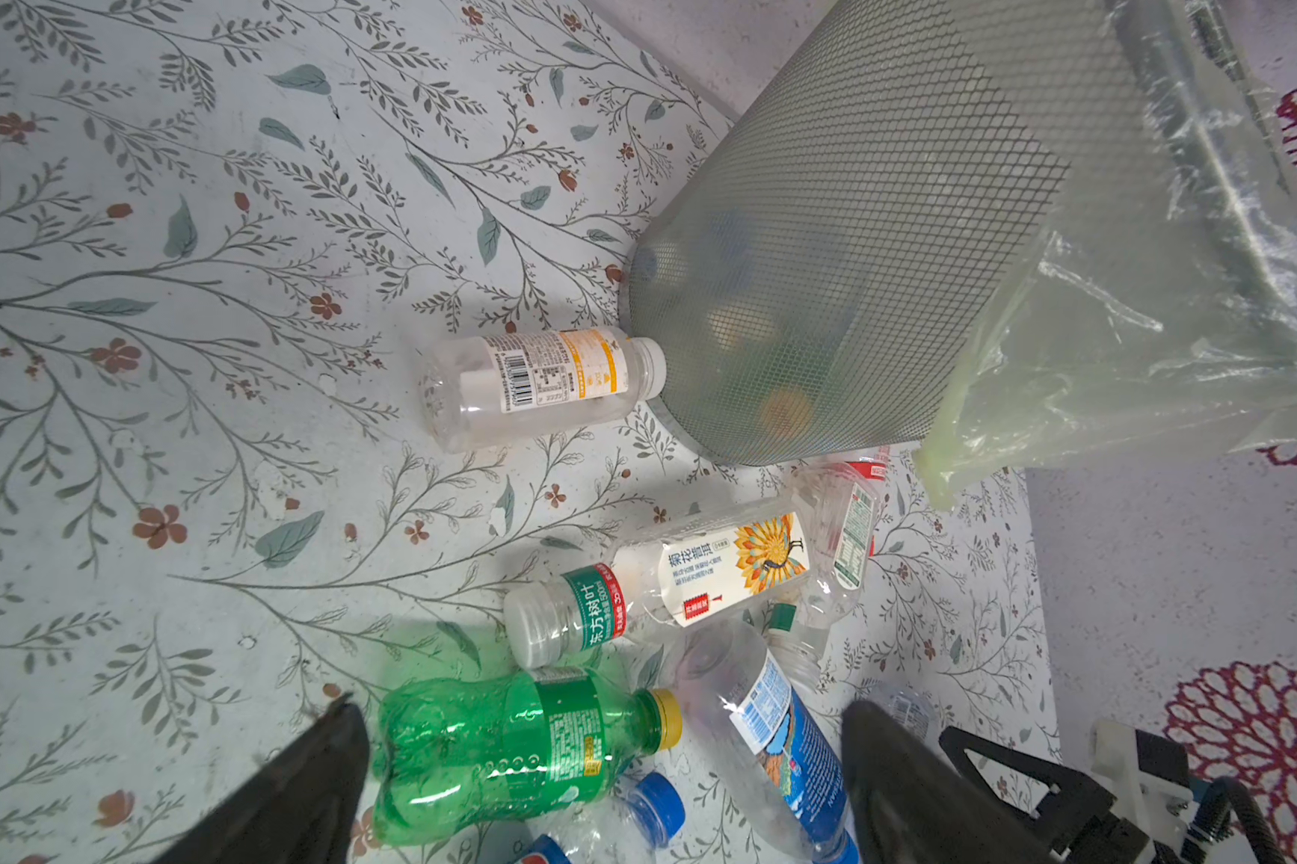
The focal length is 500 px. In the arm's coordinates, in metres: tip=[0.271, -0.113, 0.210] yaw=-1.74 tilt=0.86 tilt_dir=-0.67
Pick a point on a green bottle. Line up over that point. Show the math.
Green bottle: at (509, 753)
Where the gripper would land: (413, 644)
Error right in the image ≈ 0.035 m
Error up in the image ≈ -0.042 m
Image right, in the arm's axes = (cos(yaw), sin(yaw)) = (cos(-1.74), sin(-1.74)) = (-0.168, -0.986)
Image up, in the arm's axes = (-sin(yaw), cos(yaw)) = (0.986, -0.168)
Move = error right * image right + error up * image up = 0.035 * (-0.168, -0.986) + (-0.042) * (0.986, -0.168) = (-0.047, -0.027) m
New position = tip + move = (0.271, -0.113) + (-0.047, -0.027) = (0.224, -0.140) m
Distance to move = sqrt((-0.047)^2 + (-0.027)^2) = 0.054 m
Lined up before moving (within 0.02 m)? 0.054 >= 0.02, so no
